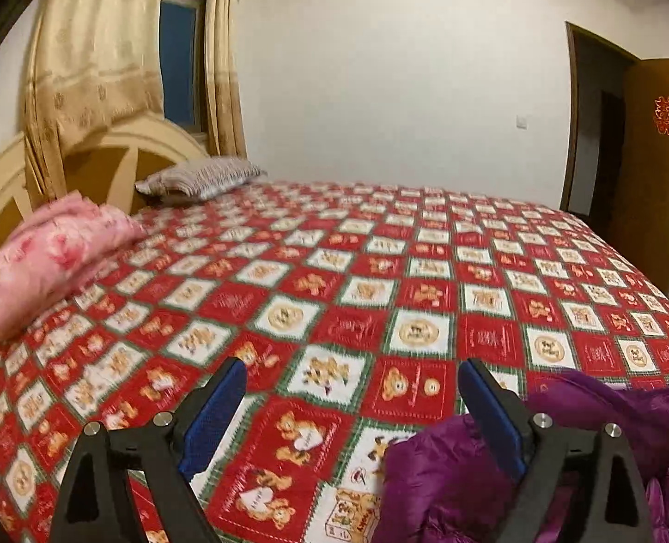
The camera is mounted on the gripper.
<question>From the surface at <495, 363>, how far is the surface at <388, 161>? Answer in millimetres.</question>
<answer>1890 mm</answer>
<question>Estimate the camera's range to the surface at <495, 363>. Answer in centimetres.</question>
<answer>28.4 cm</answer>
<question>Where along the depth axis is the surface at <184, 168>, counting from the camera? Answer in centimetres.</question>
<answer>107.4 cm</answer>
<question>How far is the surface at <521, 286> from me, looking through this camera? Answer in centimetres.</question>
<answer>42.6 cm</answer>
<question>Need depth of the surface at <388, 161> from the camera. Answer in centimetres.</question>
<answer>193.2 cm</answer>
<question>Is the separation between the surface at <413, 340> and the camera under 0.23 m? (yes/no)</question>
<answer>No</answer>
